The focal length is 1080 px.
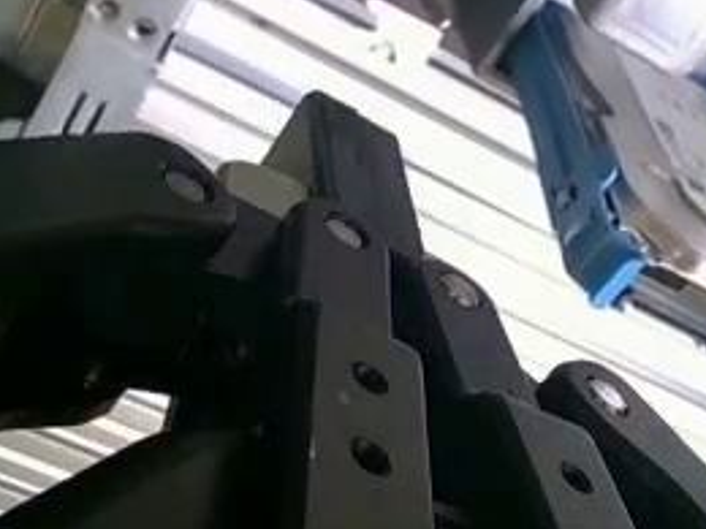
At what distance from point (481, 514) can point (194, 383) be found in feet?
0.107

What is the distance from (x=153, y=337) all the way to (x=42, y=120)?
10.4 centimetres

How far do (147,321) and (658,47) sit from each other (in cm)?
15.3

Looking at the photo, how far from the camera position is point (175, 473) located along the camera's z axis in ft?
0.271

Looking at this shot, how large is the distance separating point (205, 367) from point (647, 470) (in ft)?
0.147

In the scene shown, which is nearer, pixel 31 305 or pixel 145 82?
pixel 31 305

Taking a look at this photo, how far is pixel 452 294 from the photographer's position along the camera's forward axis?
124 mm

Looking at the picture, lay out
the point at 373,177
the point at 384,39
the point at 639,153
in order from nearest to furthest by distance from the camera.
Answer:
the point at 373,177 < the point at 384,39 < the point at 639,153

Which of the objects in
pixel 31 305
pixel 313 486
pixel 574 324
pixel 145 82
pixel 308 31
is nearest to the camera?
pixel 313 486

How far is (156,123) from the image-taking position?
393 millimetres

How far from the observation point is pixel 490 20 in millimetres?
341

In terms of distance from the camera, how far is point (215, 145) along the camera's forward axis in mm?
398

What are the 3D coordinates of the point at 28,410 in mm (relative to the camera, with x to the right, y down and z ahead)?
(-31, 14, 101)

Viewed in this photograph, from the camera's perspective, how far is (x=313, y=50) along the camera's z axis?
37.8 cm

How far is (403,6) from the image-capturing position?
0.242 m

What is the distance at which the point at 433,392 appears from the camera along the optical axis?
0.360 feet

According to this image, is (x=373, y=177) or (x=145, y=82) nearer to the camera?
(x=373, y=177)

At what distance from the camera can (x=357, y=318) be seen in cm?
10.1

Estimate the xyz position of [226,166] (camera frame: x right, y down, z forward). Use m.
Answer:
(-0.016, -0.012, 0.132)

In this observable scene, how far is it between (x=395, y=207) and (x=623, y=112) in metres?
0.185

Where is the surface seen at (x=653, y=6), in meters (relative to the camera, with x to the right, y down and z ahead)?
(0.062, -0.053, 0.220)

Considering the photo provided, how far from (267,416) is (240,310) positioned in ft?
0.056
